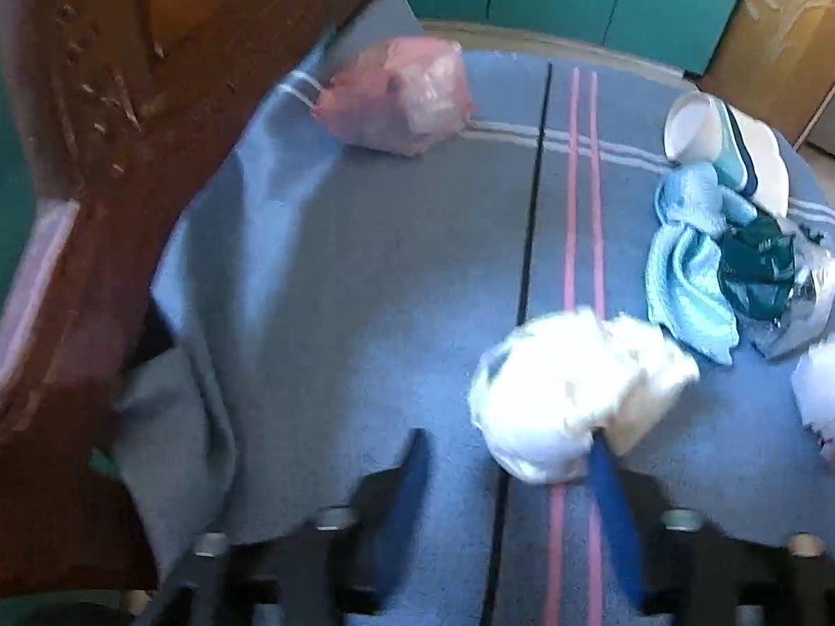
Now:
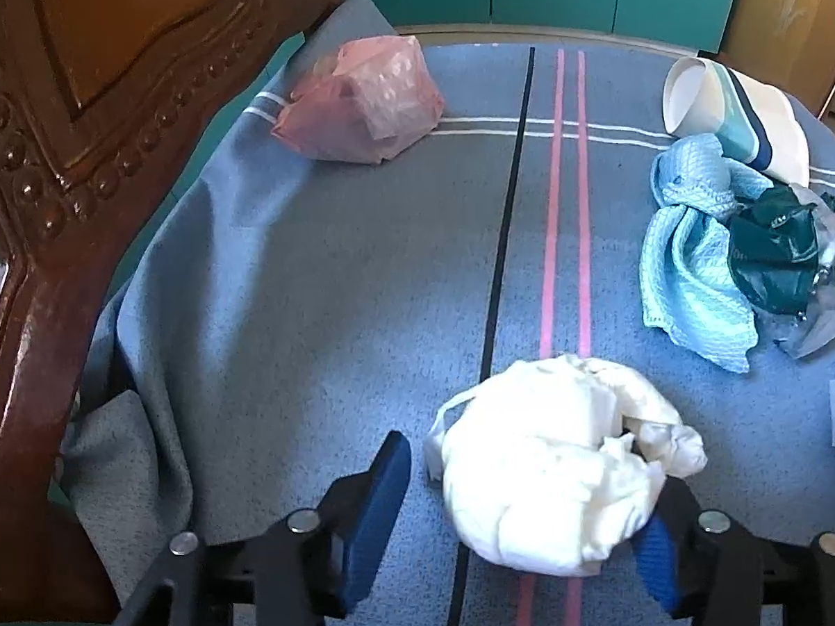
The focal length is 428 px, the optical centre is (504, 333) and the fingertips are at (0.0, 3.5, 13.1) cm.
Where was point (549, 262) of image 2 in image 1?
[569, 261]
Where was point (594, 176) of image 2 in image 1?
[605, 189]
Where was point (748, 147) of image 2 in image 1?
[738, 177]
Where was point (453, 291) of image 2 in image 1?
[483, 277]
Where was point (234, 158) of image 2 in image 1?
[268, 134]
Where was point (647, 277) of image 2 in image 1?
[653, 281]
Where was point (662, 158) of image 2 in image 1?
[667, 182]
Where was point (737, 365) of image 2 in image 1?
[723, 358]
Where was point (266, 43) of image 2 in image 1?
[315, 26]
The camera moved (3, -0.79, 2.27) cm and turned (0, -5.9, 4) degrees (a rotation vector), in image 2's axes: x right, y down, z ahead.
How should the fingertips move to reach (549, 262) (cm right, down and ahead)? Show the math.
In image 1: (569, 261)
Lens distortion: small
Without the rotation = (569, 261) rotated by (0, 5.9, -4) degrees = (610, 253)
Shift in x = 610 − 549 = 61 px
Pixels from centre = 610 − 504 = 106 px
Depth = (focal length × move right − pixels from centre × move ahead) / shift = (428 × 3 − 106 × 2.27) / 61 = (1284 − 240.62) / 61 = 1043.38 / 61 = 17.1 cm
Right of the camera = (x − centre x) × depth / focal length = (549 − 504) × 17.1 / 428 = 1.8 cm
Down from the camera = (y − centre y) × depth / focal length = (262 − 333) × 17.1 / 428 = -2.8 cm
Offset = (right, down, depth) − fingertips = (1.8, -2.8, 17.1) − (0.0, 3.5, 13.1) = (1.8, -6.3, 4.0) cm
Between the fingers? no
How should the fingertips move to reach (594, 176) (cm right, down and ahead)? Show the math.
In image 1: (605, 189)
Lens distortion: small
Without the rotation = (605, 189) rotated by (0, 5.9, -4) degrees = (642, 176)
Shift in x = 642 − 594 = 48 px
Pixels from centre = 642 − 504 = 138 px
Depth = (focal length × move right − pixels from centre × move ahead) / shift = (428 × 3 − 138 × 2.27) / 48 = (1284 − 313.26) / 48 = 970.74 / 48 = 20.2 cm
Right of the camera ≈ 4.5 cm
Down from the camera ≈ -7.9 cm
Offset = (right, down, depth) − fingertips = (4.5, -7.9, 20.2) − (0.0, 3.5, 13.1) = (4.5, -11.4, 7.1) cm
Between the fingers? no
